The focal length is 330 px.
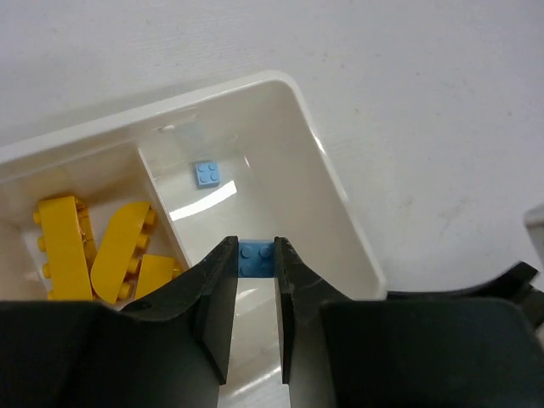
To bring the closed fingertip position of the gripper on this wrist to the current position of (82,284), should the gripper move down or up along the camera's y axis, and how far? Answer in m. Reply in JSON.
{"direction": "down", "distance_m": 0.027}

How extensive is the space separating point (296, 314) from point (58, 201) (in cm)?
17.9

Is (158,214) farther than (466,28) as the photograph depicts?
No

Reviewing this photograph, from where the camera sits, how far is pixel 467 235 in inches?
12.68

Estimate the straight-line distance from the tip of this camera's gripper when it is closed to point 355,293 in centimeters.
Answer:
7.5

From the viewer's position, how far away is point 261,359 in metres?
0.249

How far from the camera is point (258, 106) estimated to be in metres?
0.197

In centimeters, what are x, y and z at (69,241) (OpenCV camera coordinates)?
(-11.8, 1.9, 19.0)

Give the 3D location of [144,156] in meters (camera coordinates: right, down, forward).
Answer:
(-0.076, -0.031, 0.195)

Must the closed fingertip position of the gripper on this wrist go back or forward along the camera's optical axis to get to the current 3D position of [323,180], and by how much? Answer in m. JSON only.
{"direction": "forward", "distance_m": 0.037}

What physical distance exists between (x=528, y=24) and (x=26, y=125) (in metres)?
0.529

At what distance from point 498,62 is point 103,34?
402 mm

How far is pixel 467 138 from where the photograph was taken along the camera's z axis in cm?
34.0

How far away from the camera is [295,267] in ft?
0.348

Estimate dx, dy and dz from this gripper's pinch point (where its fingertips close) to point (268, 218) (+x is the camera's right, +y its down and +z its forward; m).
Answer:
(0.001, -0.008, 0.112)

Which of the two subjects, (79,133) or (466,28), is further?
(466,28)

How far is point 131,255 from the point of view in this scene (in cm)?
19.7

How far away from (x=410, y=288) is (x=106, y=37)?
0.322 meters

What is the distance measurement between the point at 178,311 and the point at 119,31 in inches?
10.31

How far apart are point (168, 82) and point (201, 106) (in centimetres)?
10.7

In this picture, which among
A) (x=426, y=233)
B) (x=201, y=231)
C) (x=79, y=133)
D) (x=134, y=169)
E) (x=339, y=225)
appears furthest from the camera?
(x=426, y=233)

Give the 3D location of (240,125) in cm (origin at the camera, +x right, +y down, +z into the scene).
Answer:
(-2.1, -5.4, 21.6)

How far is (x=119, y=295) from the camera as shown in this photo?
0.639 ft

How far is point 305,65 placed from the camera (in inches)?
11.64

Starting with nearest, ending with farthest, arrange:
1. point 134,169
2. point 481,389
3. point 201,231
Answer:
point 481,389
point 134,169
point 201,231

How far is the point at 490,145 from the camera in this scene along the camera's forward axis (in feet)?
1.141

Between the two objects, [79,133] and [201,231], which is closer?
[79,133]
